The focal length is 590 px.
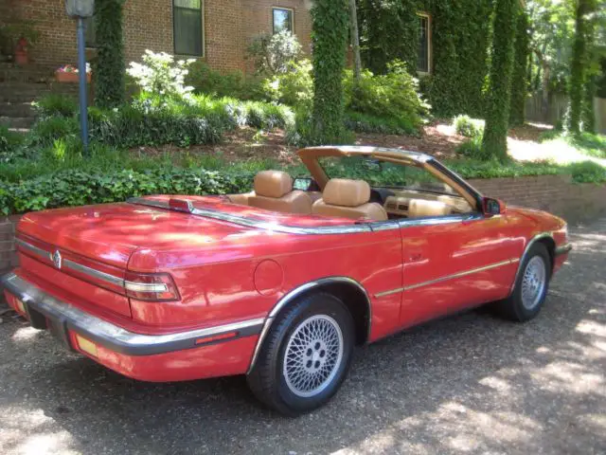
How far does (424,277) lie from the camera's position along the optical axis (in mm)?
4105

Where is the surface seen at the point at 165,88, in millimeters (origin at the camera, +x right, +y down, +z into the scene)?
(-2677, -2695, 11453)

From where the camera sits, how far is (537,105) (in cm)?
3169

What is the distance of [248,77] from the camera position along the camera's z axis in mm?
16250

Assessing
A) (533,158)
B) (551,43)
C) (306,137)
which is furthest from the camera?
(551,43)

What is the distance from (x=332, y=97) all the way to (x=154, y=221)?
7.07 metres

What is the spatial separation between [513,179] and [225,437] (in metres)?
8.75

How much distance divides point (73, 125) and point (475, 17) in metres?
17.2

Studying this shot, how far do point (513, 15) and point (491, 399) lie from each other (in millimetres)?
10541

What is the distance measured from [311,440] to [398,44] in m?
17.3

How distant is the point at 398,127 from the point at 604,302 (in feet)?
29.4

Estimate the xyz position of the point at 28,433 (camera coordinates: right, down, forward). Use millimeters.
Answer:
(-1512, 1136, 3252)

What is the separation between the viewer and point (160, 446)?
317 cm

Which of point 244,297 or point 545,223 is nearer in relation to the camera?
point 244,297

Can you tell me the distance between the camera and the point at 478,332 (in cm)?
510

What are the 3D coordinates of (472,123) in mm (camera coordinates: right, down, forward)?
(4790, -2938, 16703)

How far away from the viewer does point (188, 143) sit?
9.88 metres

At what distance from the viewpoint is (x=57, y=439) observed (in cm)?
320

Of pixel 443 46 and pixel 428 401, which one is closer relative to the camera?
pixel 428 401

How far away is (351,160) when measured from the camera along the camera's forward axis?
4.99m

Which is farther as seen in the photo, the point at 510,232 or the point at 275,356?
the point at 510,232

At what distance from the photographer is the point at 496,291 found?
16.0 ft

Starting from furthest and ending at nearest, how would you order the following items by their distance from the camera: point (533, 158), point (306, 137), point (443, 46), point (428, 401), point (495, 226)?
point (443, 46) > point (533, 158) > point (306, 137) > point (495, 226) > point (428, 401)
